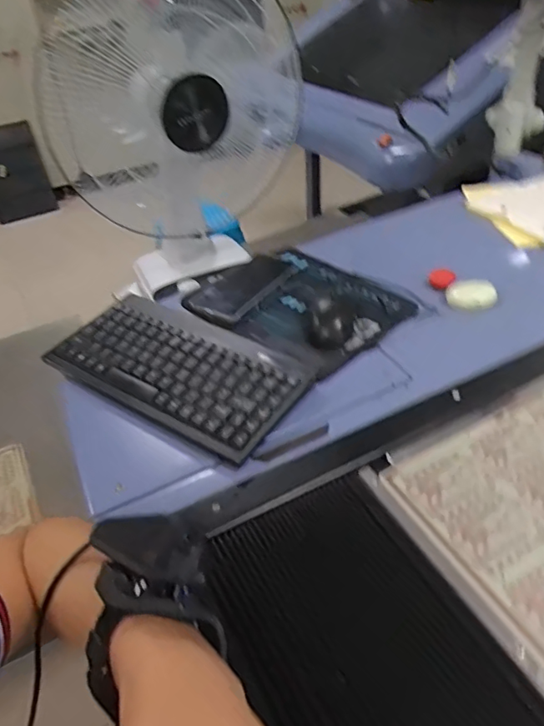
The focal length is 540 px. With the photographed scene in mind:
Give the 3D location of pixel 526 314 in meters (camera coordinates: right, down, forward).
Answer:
(0.328, -0.063, 0.693)

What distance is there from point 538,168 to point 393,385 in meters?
0.674

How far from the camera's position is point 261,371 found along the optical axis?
575 mm

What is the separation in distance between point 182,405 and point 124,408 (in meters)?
0.061

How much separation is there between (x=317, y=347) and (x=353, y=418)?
12.1 centimetres

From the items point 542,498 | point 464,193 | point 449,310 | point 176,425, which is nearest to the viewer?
point 542,498

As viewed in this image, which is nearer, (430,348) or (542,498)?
(542,498)

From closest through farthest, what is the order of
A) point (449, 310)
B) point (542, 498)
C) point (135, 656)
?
1. point (135, 656)
2. point (542, 498)
3. point (449, 310)

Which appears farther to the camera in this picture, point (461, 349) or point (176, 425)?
point (461, 349)

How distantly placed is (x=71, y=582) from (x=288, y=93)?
1.018 metres

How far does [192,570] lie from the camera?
0.240 meters

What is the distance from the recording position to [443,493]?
48.0 centimetres

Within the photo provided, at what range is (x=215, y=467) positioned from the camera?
0.517 m

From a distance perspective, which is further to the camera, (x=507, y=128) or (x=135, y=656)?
(x=507, y=128)

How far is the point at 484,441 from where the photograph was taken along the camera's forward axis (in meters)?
0.526

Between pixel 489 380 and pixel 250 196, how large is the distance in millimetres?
771

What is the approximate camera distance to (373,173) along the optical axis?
199.9 cm

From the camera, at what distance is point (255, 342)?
630mm

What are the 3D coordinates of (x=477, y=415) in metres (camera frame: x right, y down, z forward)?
(0.211, 0.054, 0.554)

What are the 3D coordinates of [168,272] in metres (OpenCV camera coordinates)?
(-0.247, -0.215, 1.281)

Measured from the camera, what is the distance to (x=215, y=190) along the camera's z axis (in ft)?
3.867

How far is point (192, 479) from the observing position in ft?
1.681

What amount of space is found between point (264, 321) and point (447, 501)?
326 millimetres
